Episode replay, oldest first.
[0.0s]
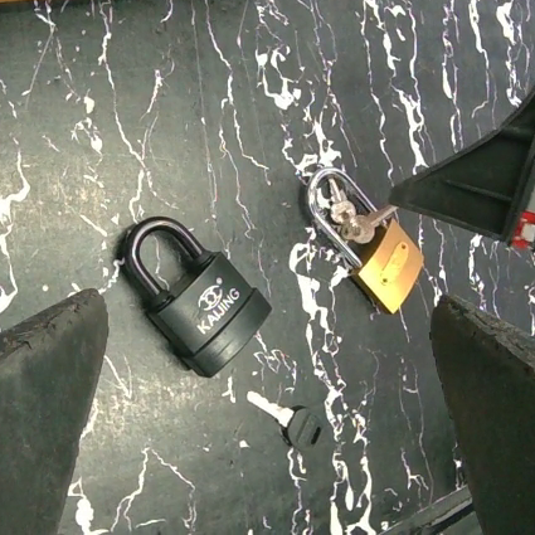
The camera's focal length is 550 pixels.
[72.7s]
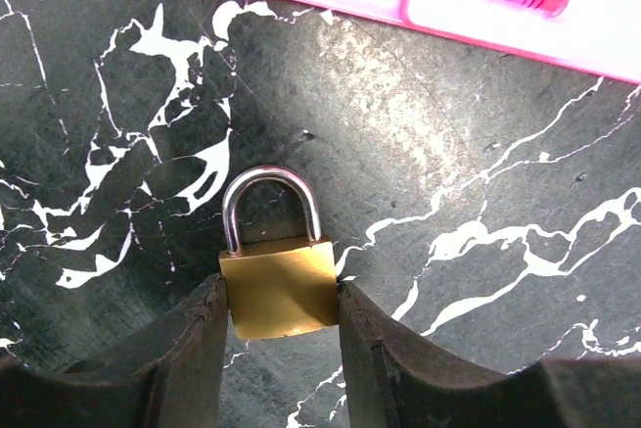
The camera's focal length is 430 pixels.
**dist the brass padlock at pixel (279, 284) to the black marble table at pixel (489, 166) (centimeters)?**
around 7.9 cm

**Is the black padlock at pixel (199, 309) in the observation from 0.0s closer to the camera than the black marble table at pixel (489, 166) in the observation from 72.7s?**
no

